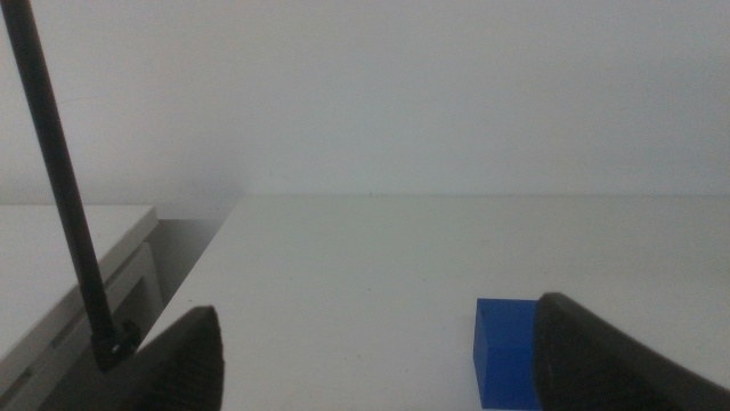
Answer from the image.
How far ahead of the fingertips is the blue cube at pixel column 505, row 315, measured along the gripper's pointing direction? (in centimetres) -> I'd say 18.3 centimetres.
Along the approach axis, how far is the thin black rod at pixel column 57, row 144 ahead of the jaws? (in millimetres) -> 312 millimetres forward.
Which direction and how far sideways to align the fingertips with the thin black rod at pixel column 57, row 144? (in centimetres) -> 25.1 centimetres left, roughly.
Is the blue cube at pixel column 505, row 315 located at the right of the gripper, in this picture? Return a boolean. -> True
